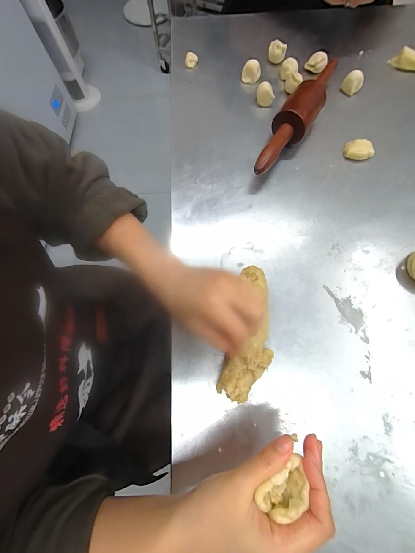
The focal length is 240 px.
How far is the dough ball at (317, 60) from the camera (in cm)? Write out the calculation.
Edge pixels: (325, 52), (309, 72)
Real span ≈ 5.4 cm
Span in the image = √((325 − 309)² + (72 − 52)²) = 26 px
Depth = focal length × real span ÷ span in the image = 240 × 5.4 ÷ 26 = 49.8 cm
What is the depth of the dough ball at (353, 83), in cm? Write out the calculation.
Edge pixels: (362, 71), (343, 94)
Real span ≈ 5.7 cm
Span in the image = √((362 − 343)² + (94 − 71)²) = 30 px
Depth = focal length × real span ÷ span in the image = 240 × 5.7 ÷ 30 = 45.6 cm
